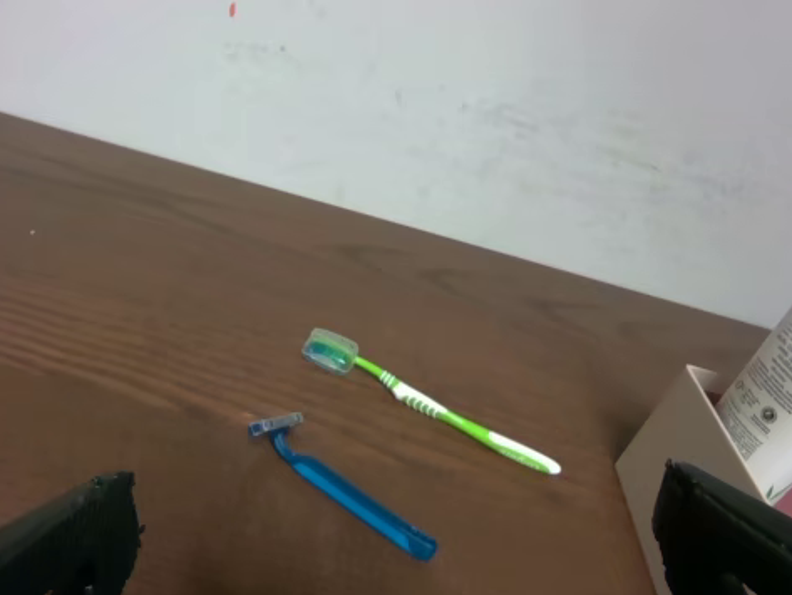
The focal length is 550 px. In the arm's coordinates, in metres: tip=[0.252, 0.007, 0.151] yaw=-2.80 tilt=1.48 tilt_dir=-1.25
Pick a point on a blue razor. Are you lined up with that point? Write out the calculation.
Blue razor: at (399, 530)
Going straight down, the gripper lands: below the image
Offset right in the image ≈ 0.055 m
Offset up in the image ≈ 0.112 m
Image right, in the arm's axes = (cos(yaw), sin(yaw)) = (cos(-2.80), sin(-2.80)) = (-0.942, -0.335)
Image up, in the arm's axes = (-sin(yaw), cos(yaw)) = (0.335, -0.942)
Move = offset right × image right + offset up × image up = 0.055 × (-0.942, -0.335) + 0.112 × (0.335, -0.942) = (-0.014, -0.124) m
Target = tip + move = (0.252, 0.007) + (-0.014, -0.124) = (0.238, -0.117) m
Distance to move = √((-0.014)² + (-0.124)²) = 0.125 m
Lined up (within 0.02 m)? 0.125 ≥ 0.02, so no
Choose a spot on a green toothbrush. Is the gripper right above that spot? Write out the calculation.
Green toothbrush: at (332, 351)
Going straight down, the gripper lands: below the image
Offset right in the image ≈ 0.006 m
Offset up in the image ≈ 0.238 m
Image right, in the arm's axes = (cos(yaw), sin(yaw)) = (cos(-2.80), sin(-2.80)) = (-0.942, -0.335)
Image up, in the arm's axes = (-sin(yaw), cos(yaw)) = (0.335, -0.942)
Move = offset right × image right + offset up × image up = 0.006 × (-0.942, -0.335) + 0.238 × (0.335, -0.942) = (0.074, -0.226) m
Target = tip + move = (0.252, 0.007) + (0.074, -0.226) = (0.326, -0.219) m
Distance to move = √(0.074² + (-0.226)²) = 0.238 m
Lined up (within 0.02 m)? 0.238 ≥ 0.02, so no
